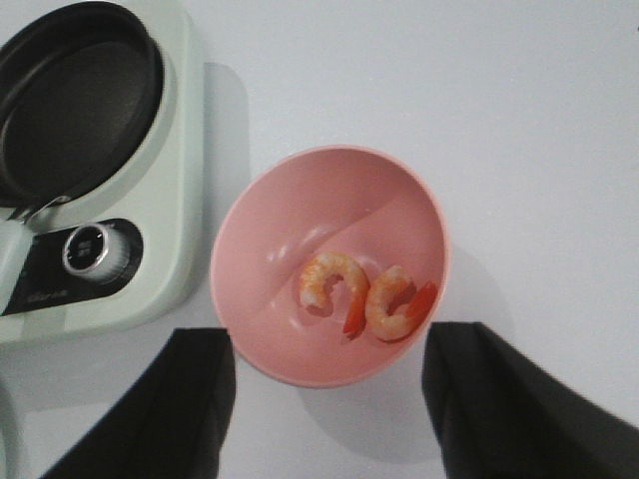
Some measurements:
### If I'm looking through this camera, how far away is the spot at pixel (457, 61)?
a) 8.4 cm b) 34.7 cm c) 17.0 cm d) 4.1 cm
b)

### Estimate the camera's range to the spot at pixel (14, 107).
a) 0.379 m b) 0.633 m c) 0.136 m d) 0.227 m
a)

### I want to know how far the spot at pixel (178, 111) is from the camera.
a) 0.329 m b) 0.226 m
a)

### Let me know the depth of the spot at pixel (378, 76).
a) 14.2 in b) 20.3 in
a)

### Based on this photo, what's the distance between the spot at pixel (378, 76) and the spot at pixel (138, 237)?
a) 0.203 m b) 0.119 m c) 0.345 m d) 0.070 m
a)

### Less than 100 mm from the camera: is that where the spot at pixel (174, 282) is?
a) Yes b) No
b)

